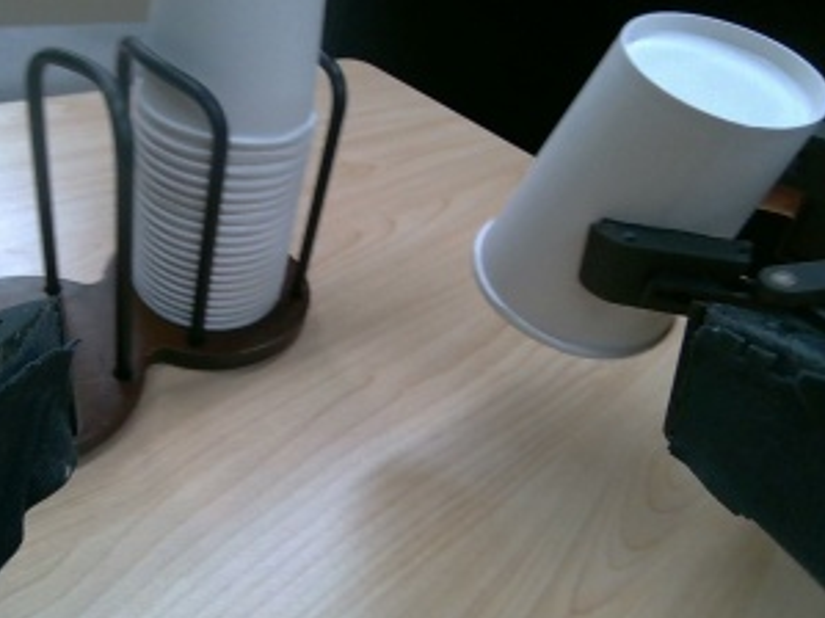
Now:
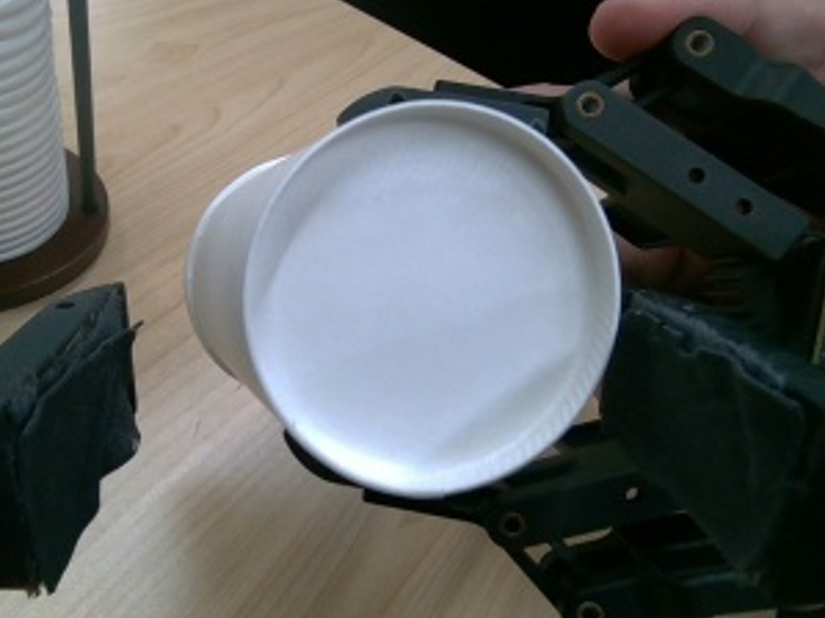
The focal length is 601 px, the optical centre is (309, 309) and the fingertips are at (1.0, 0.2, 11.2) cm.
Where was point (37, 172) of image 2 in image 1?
[273, 261]
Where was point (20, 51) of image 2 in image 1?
[290, 169]
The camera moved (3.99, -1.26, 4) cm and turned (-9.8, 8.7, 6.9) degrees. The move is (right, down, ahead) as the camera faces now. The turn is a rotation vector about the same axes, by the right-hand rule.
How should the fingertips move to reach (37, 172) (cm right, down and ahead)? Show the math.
Match in image 1: (273, 261)
Lens distortion: small
Without the rotation = (273, 261) rotated by (9.8, -8.7, -6.9) degrees = (165, 164)
Parallax in x = 165 - 37 = 128 px
Pixels from centre = 165 - 309 = -144 px
Depth = (focal length * move right - pixels from centre * move ahead) / parallax = (601 * 3.99 - (-144) * 4) / 128 = (2397.99 - (-576)) / 128 = 2973.99 / 128 = 23.2 cm
Right of the camera = (x - centre x) * depth / focal length = (37 - 309) * 23.2 / 601 = -10.5 cm
Down from the camera = (y - centre y) * depth / focal length = (172 - 309) * 23.2 / 601 = -5.3 cm
Offset = (right, down, depth) - fingertips = (-10.5, -5.3, 23.2) - (1.0, 0.2, 11.2) = (-11.5, -5.5, 12.0) cm
Is that point where the fingertips would close? no
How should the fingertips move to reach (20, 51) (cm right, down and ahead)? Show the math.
Match in image 1: (290, 169)
Lens distortion: small
Without the rotation = (290, 169) rotated by (9.8, -8.7, -6.9) degrees = (169, 60)
Parallax in x = 169 - 20 = 149 px
Pixels from centre = 169 - 309 = -140 px
Depth = (focal length * move right - pixels from centre * move ahead) / parallax = (601 * 3.99 - (-140) * 4) / 149 = (2397.99 - (-560)) / 149 = 2957.99 / 149 = 19.9 cm
Right of the camera = (x - centre x) * depth / focal length = (20 - 309) * 19.9 / 601 = -9.6 cm
Down from the camera = (y - centre y) * depth / focal length = (51 - 309) * 19.9 / 601 = -8.5 cm
Offset = (right, down, depth) - fingertips = (-9.6, -8.5, 19.9) - (1.0, 0.2, 11.2) = (-10.6, -8.7, 8.7) cm
Is that point where the fingertips would close? no
